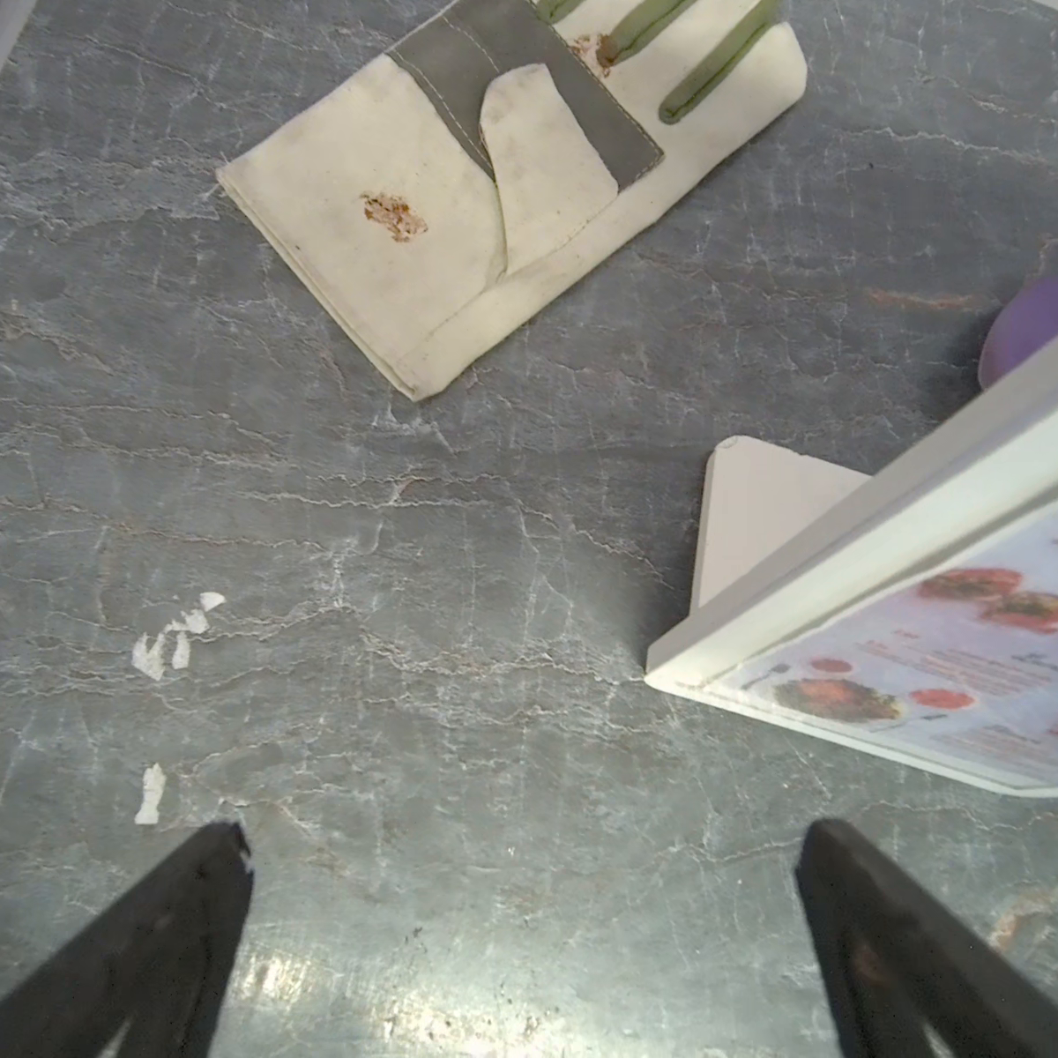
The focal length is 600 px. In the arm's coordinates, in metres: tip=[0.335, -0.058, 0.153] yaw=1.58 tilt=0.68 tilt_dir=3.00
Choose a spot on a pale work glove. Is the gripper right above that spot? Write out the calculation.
Pale work glove: pixel (481, 201)
Spot straight below the gripper: (464, 737)
Gap right in the image ≈ 0.004 m
Gap up in the image ≈ 0.214 m
Image right, in the arm's axes = (cos(yaw), sin(yaw)) = (cos(1.58), sin(1.58)) = (-0.009, 1.000)
Image up, in the arm's axes = (-sin(yaw), cos(yaw)) = (-1.000, -0.009)
Move = gap right × image right + gap up × image up = 0.004 × (-0.009, 1.000) + 0.214 × (-1.000, -0.009) = (-0.214, 0.002) m
Target = tip + move = (0.335, -0.058) + (-0.214, 0.002) = (0.121, -0.056) m
Distance to move = √((-0.214)² + 0.002²) = 0.214 m
Lined up (within 0.02 m)? 0.214 ≥ 0.02, so no
